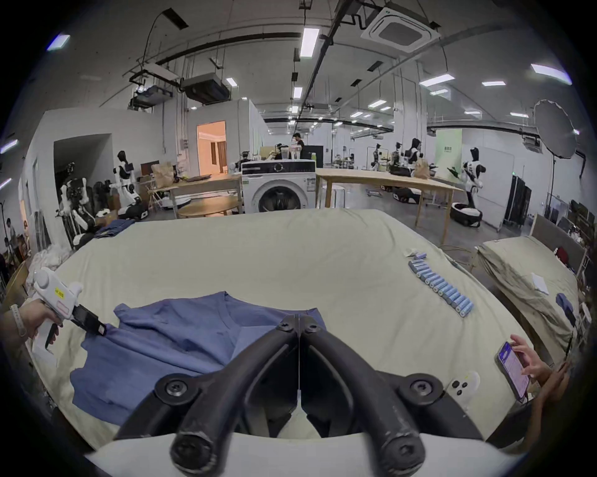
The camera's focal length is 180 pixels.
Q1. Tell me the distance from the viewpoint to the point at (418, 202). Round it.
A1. 11 feet

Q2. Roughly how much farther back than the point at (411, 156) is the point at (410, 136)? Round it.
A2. 5 feet

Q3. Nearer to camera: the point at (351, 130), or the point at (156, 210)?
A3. The point at (156, 210)

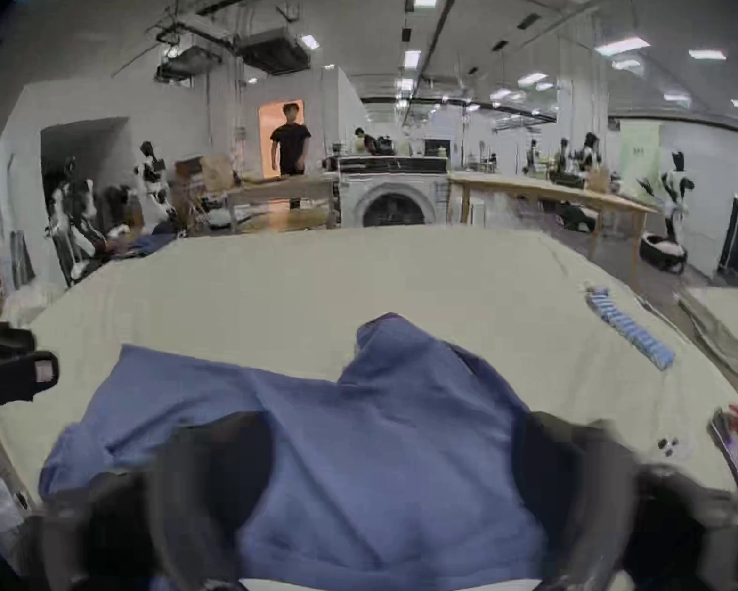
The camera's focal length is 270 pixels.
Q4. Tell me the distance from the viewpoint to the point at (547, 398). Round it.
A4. 1 foot

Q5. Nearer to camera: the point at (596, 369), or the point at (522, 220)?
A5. The point at (596, 369)

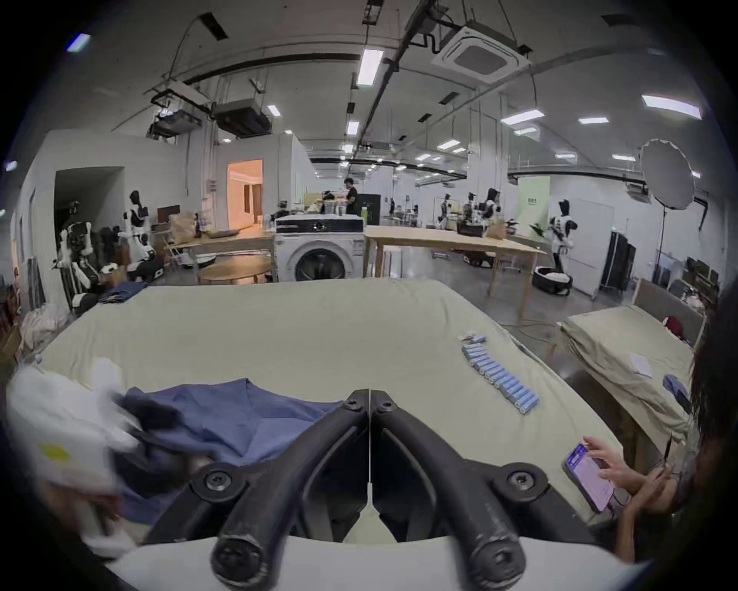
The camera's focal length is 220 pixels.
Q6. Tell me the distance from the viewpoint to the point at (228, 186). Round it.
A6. 16 feet

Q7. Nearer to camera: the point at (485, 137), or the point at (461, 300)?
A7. The point at (461, 300)

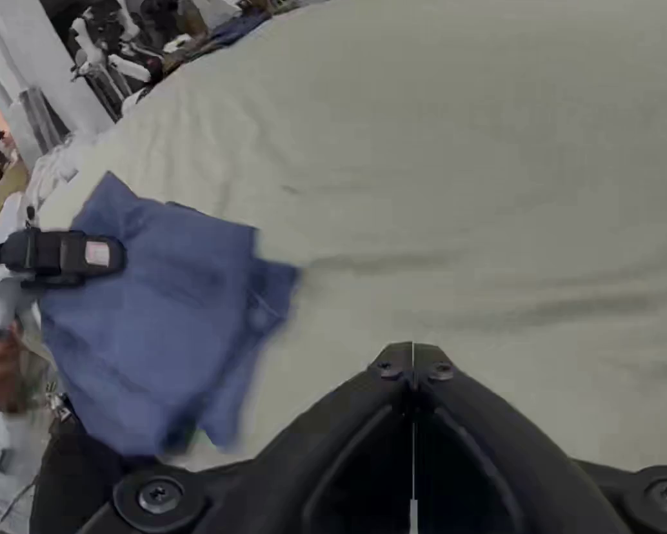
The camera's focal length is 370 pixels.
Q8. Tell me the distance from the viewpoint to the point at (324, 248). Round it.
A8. 1 foot

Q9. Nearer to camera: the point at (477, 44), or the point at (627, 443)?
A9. The point at (627, 443)

